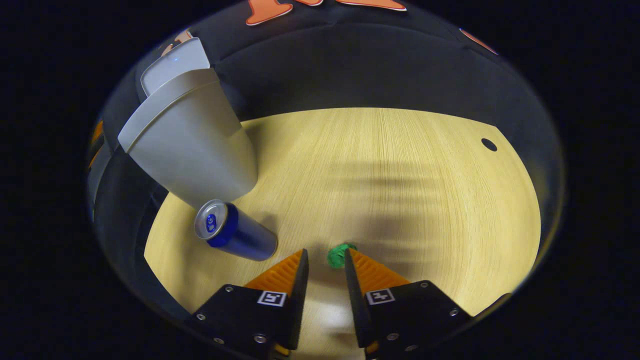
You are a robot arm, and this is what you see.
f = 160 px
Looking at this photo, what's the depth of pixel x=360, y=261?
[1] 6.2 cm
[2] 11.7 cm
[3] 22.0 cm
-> 2
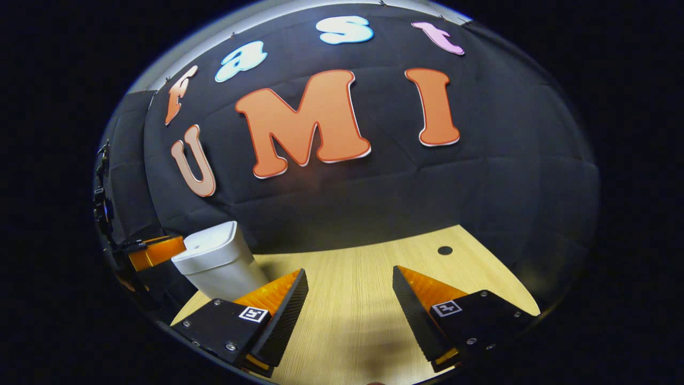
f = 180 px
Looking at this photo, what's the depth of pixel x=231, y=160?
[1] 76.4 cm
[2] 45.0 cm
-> 2
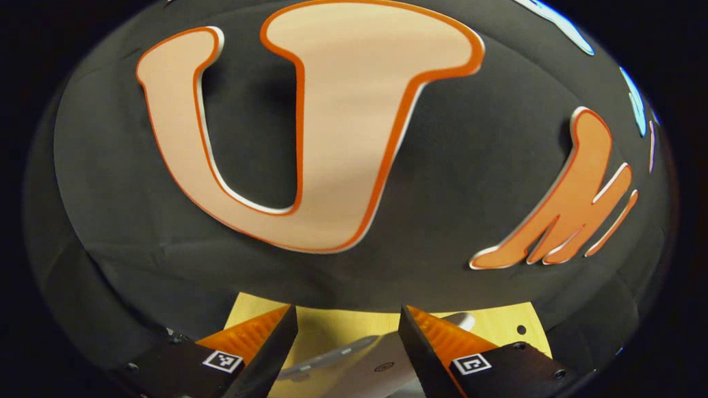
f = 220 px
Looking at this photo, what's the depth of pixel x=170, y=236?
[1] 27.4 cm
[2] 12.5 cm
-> 1
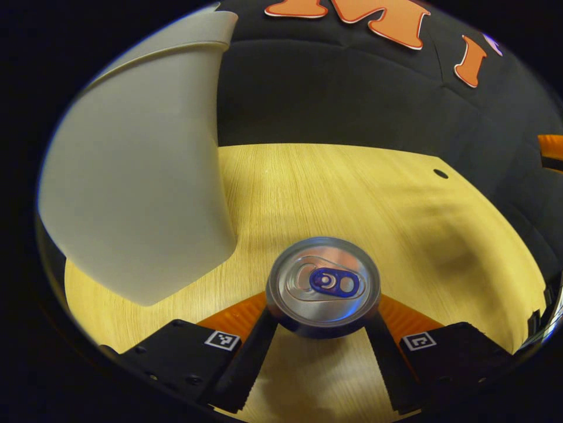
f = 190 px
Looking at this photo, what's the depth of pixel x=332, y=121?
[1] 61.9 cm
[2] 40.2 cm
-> 2
